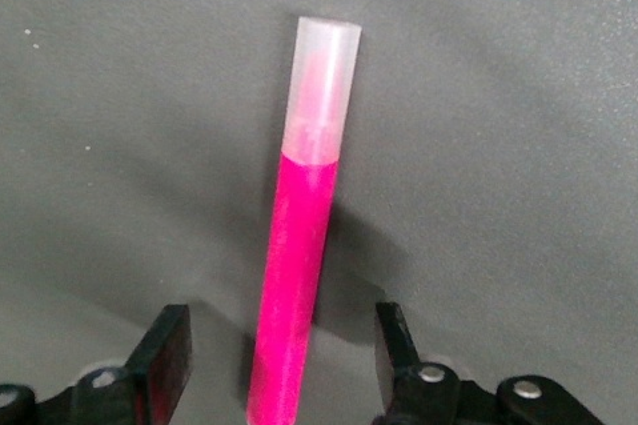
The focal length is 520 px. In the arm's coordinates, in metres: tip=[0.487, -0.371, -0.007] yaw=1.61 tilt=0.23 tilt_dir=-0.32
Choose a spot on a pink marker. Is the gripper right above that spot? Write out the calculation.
Pink marker: pixel (299, 284)
Going straight down, the gripper lands at: (283, 351)
Offset right in the image ~ 0.007 m
Offset up in the image ~ 0.030 m
Image right, in the arm's axes = (cos(yaw), sin(yaw)) = (cos(1.61), sin(1.61)) = (-0.039, 0.999)
Image up, in the arm's axes = (-sin(yaw), cos(yaw)) = (-0.999, -0.039)
Move = offset right * image right + offset up * image up = 0.007 * (-0.039, 0.999) + 0.030 * (-0.999, -0.039) = (-0.030, 0.006) m
Target = tip + move = (0.487, -0.371) + (-0.030, 0.006) = (0.457, -0.365) m
Length of the move = sqrt((-0.030)**2 + 0.006**2) = 0.031 m
Lined up (within 0.02 m)? 0.031 >= 0.02, so no
